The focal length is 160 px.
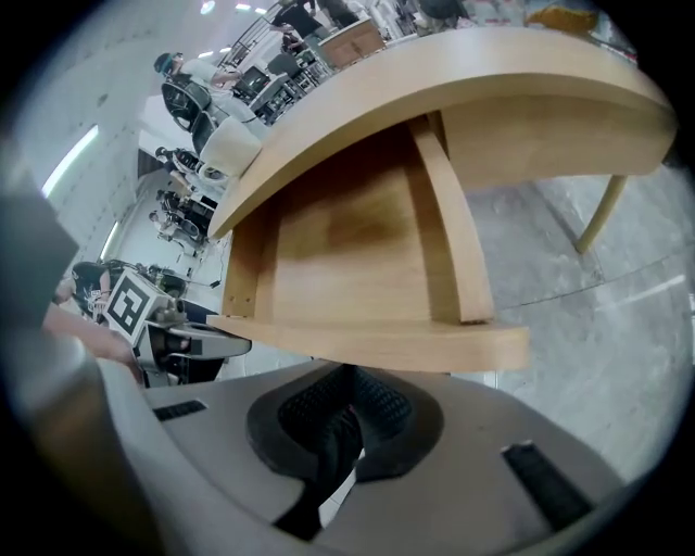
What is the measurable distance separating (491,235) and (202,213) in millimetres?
5166

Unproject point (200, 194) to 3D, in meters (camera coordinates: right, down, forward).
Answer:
(-3.130, -1.605, 2.652)

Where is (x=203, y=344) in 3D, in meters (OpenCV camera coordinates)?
(-0.174, 0.092, 0.152)

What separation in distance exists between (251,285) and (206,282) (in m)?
2.70

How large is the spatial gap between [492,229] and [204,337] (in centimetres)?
75.9

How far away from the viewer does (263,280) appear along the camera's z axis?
0.961 ft

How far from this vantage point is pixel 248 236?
0.996 feet

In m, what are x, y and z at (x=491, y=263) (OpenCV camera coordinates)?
(0.461, -0.019, 0.421)

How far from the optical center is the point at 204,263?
2.69 metres

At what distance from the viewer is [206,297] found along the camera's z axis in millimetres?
1909

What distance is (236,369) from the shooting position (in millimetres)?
945

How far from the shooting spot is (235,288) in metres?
0.27

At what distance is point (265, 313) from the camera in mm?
268

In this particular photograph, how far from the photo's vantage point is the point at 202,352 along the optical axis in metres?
0.15

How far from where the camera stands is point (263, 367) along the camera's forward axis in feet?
2.55
